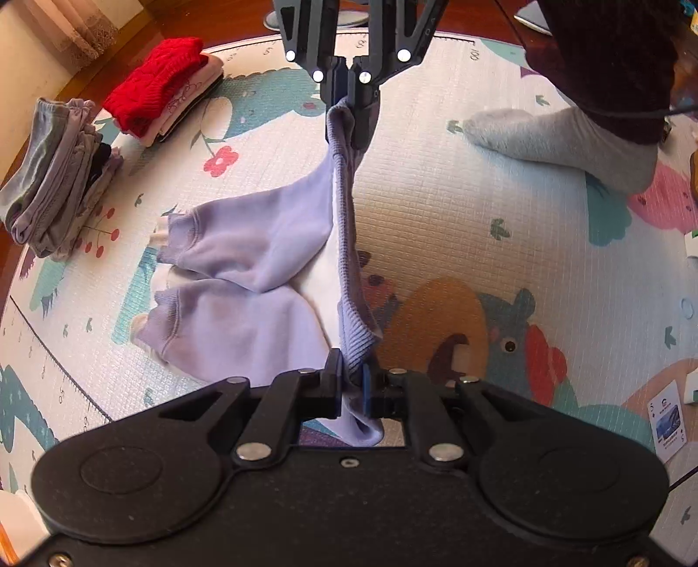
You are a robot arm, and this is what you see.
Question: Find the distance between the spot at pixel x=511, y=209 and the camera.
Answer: 12.2 in

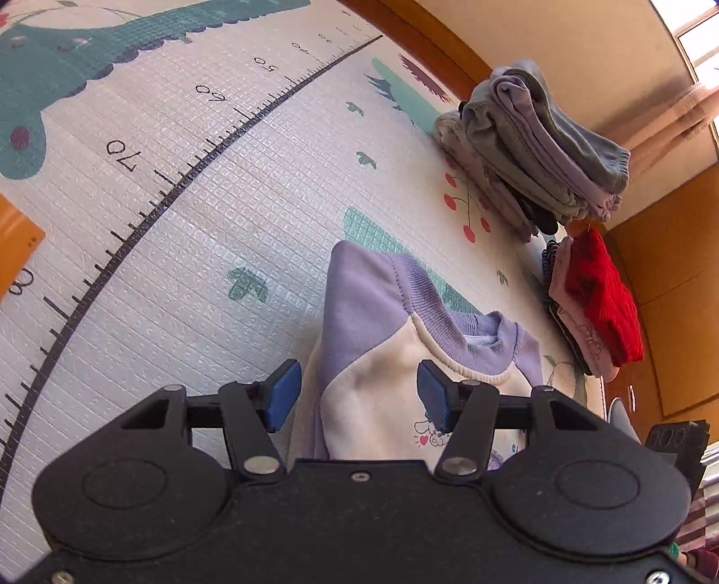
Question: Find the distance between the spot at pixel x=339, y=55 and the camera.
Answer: 16.1 in

